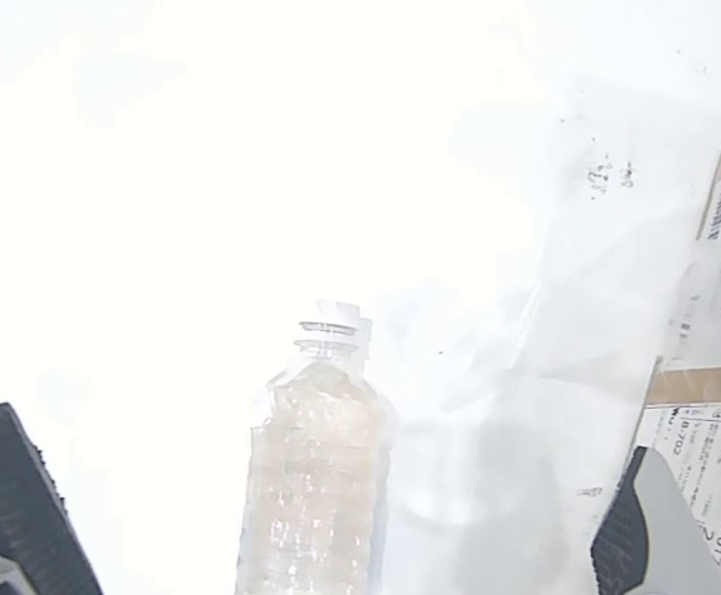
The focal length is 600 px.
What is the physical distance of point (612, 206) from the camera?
33.3cm

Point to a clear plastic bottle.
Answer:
(311, 534)

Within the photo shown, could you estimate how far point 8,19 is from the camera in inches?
13.94

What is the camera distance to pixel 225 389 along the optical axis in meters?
0.32

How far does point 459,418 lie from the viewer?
0.32 m

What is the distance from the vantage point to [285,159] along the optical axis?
1.116ft

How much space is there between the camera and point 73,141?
1.129 ft

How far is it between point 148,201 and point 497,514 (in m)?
0.26

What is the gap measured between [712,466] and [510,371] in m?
0.11

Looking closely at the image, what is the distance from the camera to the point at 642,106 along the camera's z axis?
1.112 ft

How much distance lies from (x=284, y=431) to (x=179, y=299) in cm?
12.5

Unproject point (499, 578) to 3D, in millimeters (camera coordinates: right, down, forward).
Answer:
(77, 152, 308)

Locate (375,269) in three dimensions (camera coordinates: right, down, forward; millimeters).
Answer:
(8, -14, 332)

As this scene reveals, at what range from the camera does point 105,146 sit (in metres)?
0.34

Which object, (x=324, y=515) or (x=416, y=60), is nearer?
(x=324, y=515)

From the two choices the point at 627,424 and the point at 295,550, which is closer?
the point at 295,550

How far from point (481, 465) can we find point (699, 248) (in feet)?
0.52
